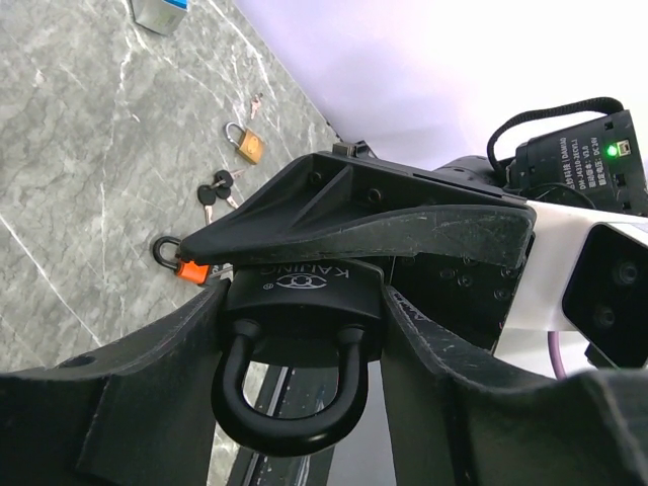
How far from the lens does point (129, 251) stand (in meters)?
0.37

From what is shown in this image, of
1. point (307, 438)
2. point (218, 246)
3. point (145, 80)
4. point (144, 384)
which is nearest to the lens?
point (144, 384)

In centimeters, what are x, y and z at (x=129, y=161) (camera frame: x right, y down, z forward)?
(-19.1, -8.3, 38.9)

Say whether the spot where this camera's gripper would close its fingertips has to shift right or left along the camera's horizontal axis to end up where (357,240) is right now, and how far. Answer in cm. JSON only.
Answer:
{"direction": "right", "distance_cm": 1.8}

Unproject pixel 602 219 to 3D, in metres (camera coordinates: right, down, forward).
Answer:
(0.103, -0.010, 0.144)

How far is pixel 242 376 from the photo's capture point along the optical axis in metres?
0.11

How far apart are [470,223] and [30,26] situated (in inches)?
16.12

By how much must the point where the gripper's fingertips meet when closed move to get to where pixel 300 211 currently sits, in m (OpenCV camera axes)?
(-0.003, -0.032, 0.010)

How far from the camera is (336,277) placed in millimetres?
134

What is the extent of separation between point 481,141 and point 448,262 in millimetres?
584

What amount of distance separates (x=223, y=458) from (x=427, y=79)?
0.58 meters

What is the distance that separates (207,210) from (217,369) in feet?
1.18

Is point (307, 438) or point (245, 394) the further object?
point (245, 394)

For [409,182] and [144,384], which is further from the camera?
[409,182]

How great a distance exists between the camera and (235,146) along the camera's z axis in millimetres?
499

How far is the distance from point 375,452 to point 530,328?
0.51 m

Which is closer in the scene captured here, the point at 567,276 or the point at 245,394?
the point at 567,276

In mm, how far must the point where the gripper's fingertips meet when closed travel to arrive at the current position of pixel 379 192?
52

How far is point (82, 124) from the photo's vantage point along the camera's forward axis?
360mm

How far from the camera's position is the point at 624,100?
561mm

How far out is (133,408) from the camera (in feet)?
0.23

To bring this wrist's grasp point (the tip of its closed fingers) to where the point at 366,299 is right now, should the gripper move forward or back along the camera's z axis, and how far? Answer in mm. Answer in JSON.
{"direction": "back", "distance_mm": 22}

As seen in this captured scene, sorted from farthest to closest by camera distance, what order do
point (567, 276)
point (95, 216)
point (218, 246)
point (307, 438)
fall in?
point (95, 216)
point (567, 276)
point (218, 246)
point (307, 438)

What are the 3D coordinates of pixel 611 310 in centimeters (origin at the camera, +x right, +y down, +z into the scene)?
(10.1, 2.3, 13.8)

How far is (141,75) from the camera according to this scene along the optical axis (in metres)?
0.41

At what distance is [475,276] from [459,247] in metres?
0.03

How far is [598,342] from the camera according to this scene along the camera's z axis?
0.468ft
